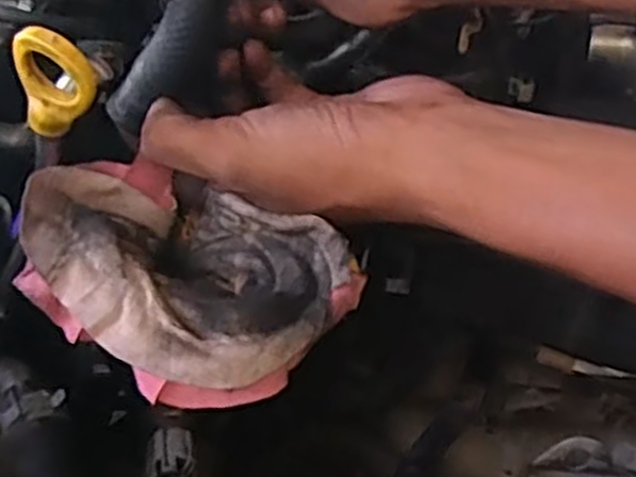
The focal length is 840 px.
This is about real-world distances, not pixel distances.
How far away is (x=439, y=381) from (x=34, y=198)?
0.247 metres

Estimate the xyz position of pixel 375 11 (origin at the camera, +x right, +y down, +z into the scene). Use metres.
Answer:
(0.025, -0.098, 0.364)

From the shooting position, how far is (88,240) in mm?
297

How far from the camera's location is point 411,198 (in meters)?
0.309

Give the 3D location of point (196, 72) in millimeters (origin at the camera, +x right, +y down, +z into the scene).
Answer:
(-54, -73, 370)

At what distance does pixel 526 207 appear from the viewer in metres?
0.291

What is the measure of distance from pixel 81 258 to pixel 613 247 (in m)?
0.179

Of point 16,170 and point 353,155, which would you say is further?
point 16,170

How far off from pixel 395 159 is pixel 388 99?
1.40 inches

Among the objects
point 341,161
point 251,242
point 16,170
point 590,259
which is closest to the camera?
point 590,259

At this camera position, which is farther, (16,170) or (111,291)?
(16,170)

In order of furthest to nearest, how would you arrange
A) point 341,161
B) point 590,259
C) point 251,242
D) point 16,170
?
point 16,170 → point 251,242 → point 341,161 → point 590,259

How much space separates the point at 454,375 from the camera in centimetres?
45.3

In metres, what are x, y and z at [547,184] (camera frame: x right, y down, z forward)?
(0.078, -0.018, 0.287)

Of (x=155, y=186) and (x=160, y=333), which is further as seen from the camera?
(x=155, y=186)

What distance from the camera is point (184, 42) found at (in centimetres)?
36.0

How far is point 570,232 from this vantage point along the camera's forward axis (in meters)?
0.283

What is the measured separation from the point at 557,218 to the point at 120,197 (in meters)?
0.172

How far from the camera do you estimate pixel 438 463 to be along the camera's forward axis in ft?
1.601

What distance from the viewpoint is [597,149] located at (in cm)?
28.8

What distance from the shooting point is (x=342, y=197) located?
0.316 meters

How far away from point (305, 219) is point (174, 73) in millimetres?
91

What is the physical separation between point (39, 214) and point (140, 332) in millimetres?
63
